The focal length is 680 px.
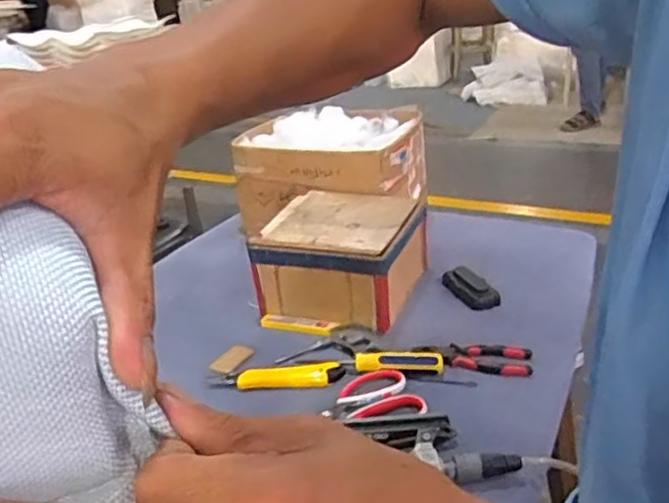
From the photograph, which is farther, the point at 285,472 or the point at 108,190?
the point at 108,190

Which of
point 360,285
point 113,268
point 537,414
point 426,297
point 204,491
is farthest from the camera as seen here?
point 426,297

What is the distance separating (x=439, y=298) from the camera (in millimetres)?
1073

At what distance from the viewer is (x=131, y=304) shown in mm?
224

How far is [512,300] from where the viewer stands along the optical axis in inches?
41.08

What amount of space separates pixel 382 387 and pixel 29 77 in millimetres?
683

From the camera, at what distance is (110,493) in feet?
0.75

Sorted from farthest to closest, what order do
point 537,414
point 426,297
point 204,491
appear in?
point 426,297, point 537,414, point 204,491

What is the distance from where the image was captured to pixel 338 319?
3.285 feet

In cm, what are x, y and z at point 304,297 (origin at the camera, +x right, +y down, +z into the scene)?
(-4.5, 6.9, 100.9)

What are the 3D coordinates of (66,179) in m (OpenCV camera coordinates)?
(-0.088, -0.024, 0.223)

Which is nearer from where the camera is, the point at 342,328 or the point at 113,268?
the point at 113,268

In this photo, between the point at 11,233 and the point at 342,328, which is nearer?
the point at 11,233

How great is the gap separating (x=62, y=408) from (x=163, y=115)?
0.381 ft

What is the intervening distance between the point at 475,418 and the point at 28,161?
689 millimetres

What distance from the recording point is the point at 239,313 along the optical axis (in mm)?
1102

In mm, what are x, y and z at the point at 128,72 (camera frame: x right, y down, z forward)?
(-81, -70, 266)

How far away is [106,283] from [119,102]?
0.07 meters

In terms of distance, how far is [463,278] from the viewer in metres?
1.09

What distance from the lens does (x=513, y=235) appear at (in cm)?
126.7

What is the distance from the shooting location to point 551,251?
3.857ft

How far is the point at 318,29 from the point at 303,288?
683 millimetres

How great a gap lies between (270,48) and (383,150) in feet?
2.72
